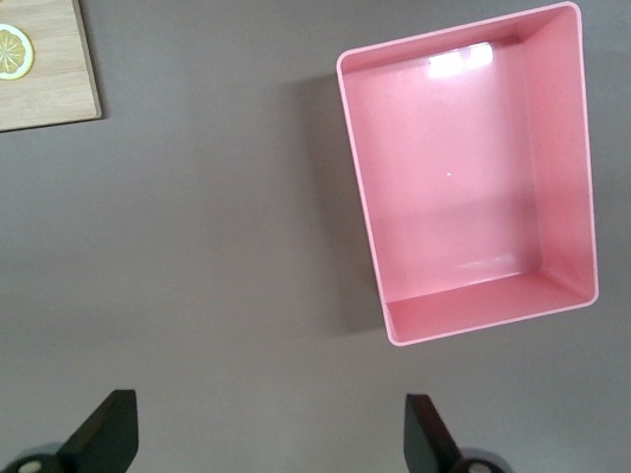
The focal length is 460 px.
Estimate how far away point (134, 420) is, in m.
0.15
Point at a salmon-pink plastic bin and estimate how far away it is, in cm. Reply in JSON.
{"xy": [466, 115], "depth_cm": 55.7}
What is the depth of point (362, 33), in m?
0.53
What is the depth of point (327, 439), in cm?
66.2
